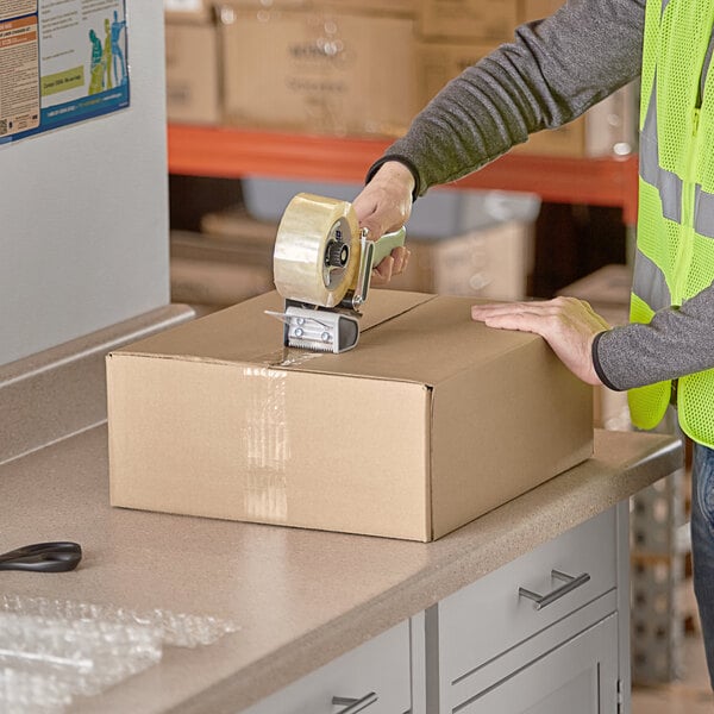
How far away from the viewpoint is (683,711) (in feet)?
15.9

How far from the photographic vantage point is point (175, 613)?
2243 millimetres

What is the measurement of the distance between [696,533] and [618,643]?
27 centimetres

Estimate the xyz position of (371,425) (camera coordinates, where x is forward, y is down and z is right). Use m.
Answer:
(2.44, 0.07, 0.01)

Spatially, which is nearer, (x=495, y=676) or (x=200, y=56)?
(x=495, y=676)

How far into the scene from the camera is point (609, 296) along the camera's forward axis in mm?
5166

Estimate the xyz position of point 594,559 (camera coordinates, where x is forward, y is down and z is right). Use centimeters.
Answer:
(291, 23, 27)

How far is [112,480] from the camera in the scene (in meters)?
2.67

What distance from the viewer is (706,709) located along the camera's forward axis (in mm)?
4833

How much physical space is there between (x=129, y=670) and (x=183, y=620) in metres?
0.16

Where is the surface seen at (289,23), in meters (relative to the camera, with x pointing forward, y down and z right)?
(5.47, -0.72, -0.14)

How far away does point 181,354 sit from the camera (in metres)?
2.56

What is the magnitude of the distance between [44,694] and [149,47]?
1.53 meters

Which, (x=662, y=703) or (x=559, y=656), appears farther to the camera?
(x=662, y=703)

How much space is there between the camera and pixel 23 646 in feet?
7.00

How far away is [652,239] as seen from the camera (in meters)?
2.87

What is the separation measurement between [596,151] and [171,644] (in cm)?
314

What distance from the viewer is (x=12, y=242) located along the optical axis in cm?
305

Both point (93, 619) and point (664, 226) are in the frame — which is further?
point (664, 226)

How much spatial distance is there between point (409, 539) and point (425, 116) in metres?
0.78

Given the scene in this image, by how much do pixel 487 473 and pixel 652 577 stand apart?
100 inches

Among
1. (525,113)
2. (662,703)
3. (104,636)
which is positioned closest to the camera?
(104,636)

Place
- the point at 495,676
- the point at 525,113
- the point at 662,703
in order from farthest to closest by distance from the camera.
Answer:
the point at 662,703, the point at 525,113, the point at 495,676
